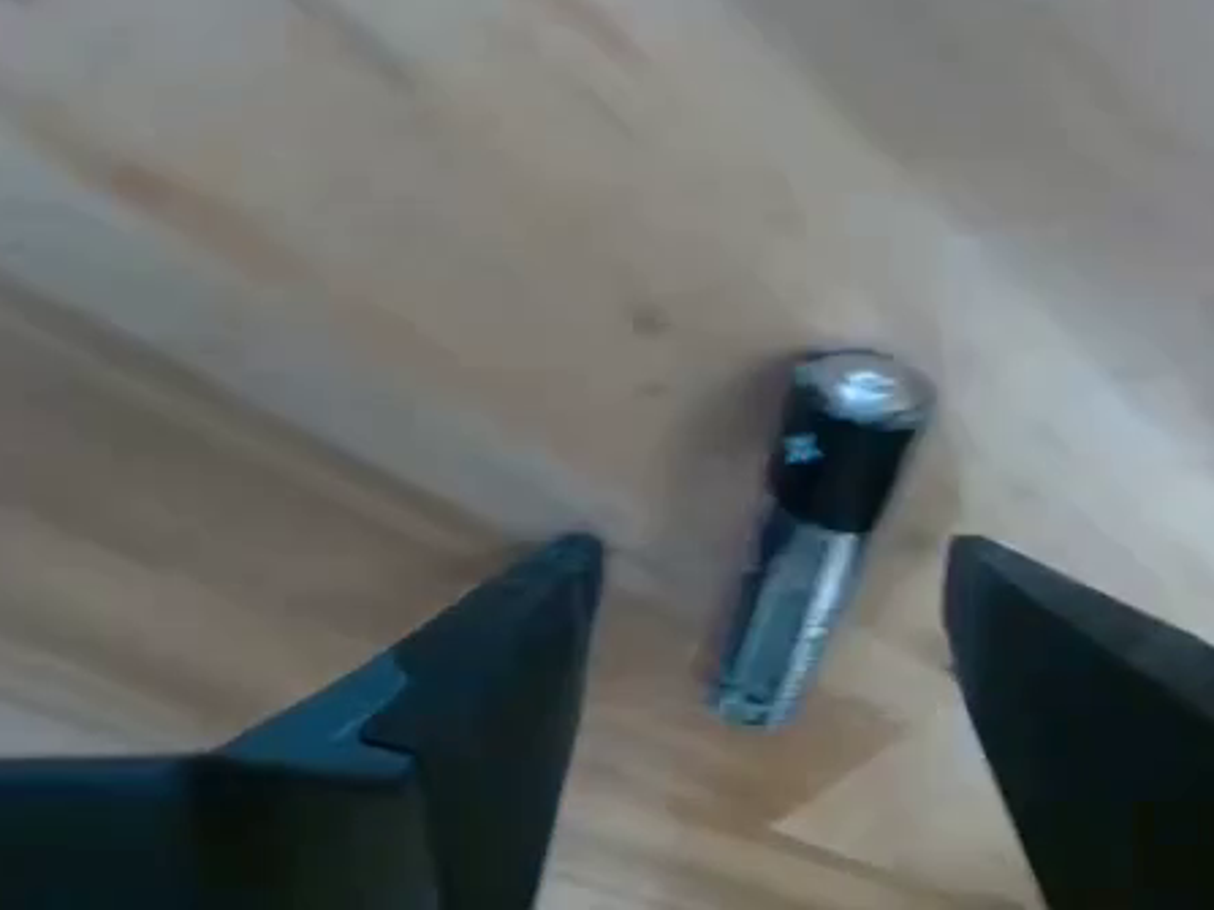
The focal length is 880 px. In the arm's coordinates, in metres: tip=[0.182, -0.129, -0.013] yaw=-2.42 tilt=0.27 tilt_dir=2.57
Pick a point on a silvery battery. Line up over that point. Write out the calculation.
Silvery battery: pixel (813, 536)
Going straight down, the gripper lands at: (778, 569)
Gap right in the image ~ 0.002 m
Gap up in the image ~ 0.013 m
Image right, in the arm's axes = (cos(yaw), sin(yaw)) = (cos(-2.42), sin(-2.42)) = (-0.751, -0.661)
Image up, in the arm's axes = (-sin(yaw), cos(yaw)) = (0.661, -0.751)
Move = gap right * image right + gap up * image up = 0.002 * (-0.751, -0.661) + 0.013 * (0.661, -0.751) = (0.007, -0.011) m
Target = tip + move = (0.182, -0.129) + (0.007, -0.011) = (0.189, -0.140) m
Length of the move = sqrt(0.007**2 + (-0.011)**2) = 0.013 m
Lined up to begin with (within 0.02 m)? 0.013 < 0.02, so yes
